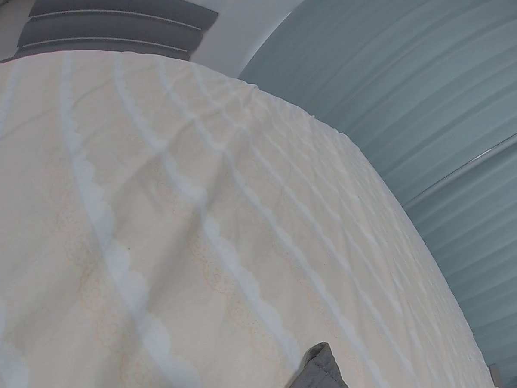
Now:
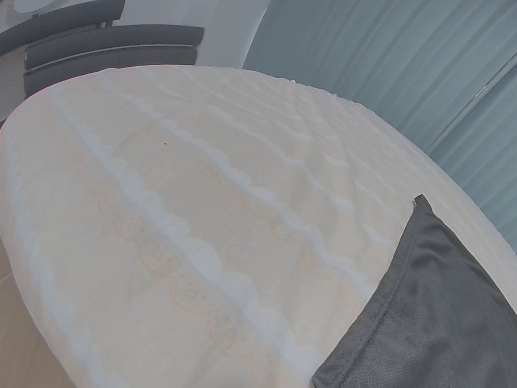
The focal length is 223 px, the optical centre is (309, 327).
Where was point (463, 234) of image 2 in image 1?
[406, 364]
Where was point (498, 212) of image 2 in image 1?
[465, 284]
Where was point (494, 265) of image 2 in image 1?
out of view
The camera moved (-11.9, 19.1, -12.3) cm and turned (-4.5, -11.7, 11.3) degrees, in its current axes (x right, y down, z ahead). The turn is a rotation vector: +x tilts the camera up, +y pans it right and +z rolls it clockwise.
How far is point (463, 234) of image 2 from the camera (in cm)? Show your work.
Same point in image 1: (406, 364)
Lens distortion: too large to triangulate
Depth by eye ~ 38.9 cm
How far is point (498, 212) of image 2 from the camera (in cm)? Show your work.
Same point in image 1: (465, 284)
Lens distortion: too large to triangulate
Depth by eye ~ 109.1 cm
